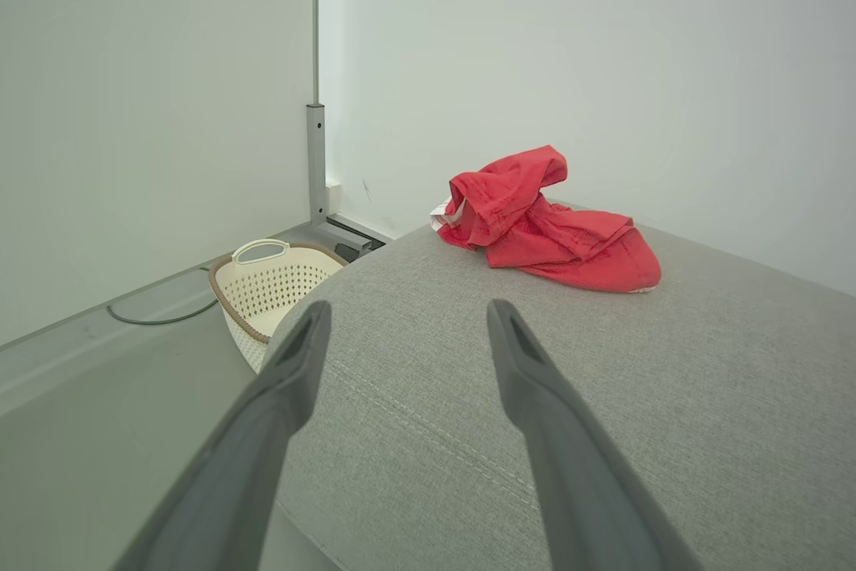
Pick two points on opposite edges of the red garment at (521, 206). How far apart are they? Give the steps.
Real size ~ 18.0 cm
Opposite edges: (451, 190), (639, 234)
Size in pixels = sqrt((639 - 451)**2 + (234 - 190)**2) = 193 px
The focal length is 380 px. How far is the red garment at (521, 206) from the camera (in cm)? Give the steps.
Distance = focal length * real size / size in pixels = 380 * 18.0 / 193 = 35.4 cm
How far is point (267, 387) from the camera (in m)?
0.078
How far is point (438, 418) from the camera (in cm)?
26.5
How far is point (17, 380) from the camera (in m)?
0.597
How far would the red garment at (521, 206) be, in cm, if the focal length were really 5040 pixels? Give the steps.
Distance = focal length * real size / size in pixels = 5040 * 18.0 / 193 = 470.1 cm
